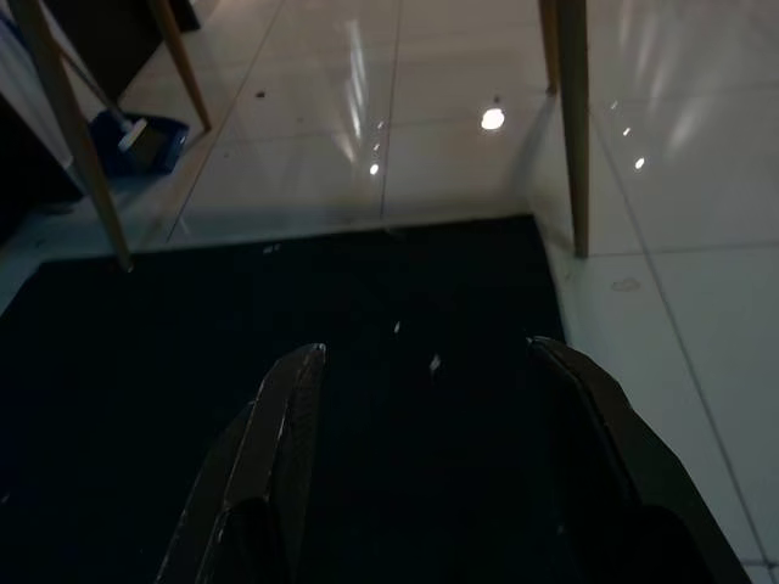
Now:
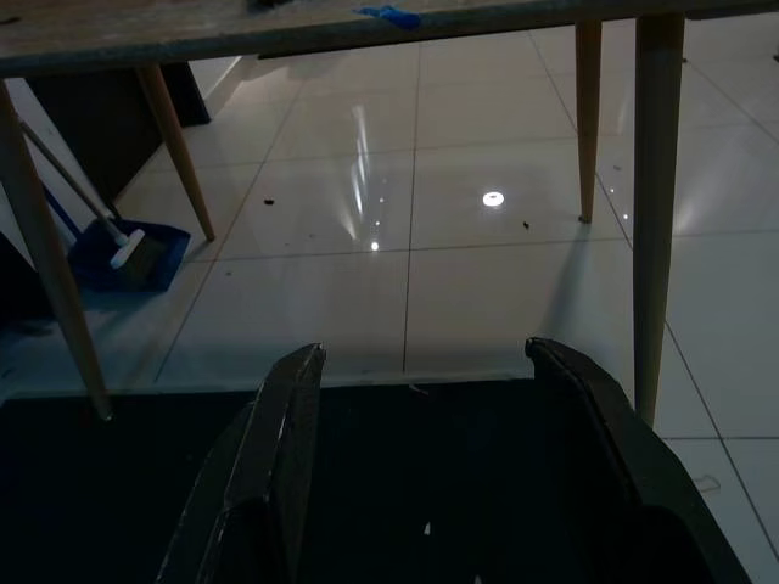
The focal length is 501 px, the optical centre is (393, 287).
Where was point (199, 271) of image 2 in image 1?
[199, 156]
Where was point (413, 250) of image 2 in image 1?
[392, 125]
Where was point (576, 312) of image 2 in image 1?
[535, 166]
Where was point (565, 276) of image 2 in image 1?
[528, 139]
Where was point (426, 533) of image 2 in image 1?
[397, 330]
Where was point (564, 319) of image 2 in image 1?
[524, 172]
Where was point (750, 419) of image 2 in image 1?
[673, 236]
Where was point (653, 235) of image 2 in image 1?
[570, 48]
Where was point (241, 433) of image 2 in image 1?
on the gripper
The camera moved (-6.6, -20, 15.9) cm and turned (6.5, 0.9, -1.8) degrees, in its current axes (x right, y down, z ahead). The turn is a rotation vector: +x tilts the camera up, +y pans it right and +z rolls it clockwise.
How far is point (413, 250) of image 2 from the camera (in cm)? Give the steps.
In image 1: (392, 125)
Lens distortion: small
Corrected for the turn = (392, 125) rotated by (-6.5, -0.9, 1.8) degrees = (388, 186)
Disparity in y = 186 - 250 = -64 px
Pixels from centre = 186 - 287 = -101 px
Depth = (focal length * move down - pixels from centre * move ahead) / disparity = (501 * (-20) - (-101) * 15.9) / (-64) = (-10020 - (-1605.9)) / (-64) = -8414.1 / (-64) = 131.5 cm
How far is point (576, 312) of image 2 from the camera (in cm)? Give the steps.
In image 1: (535, 166)
Lens distortion: small
Corrected for the turn = (535, 166) rotated by (-6.5, -0.9, 1.8) degrees = (527, 229)
Disparity in y = 229 - 312 = -83 px
Pixels from centre = 229 - 287 = -58 px
Depth = (focal length * move down - pixels from centre * move ahead) / disparity = (501 * (-20) - (-58) * 15.9) / (-83) = (-10020 - (-922.2)) / (-83) = -9097.8 / (-83) = 109.6 cm
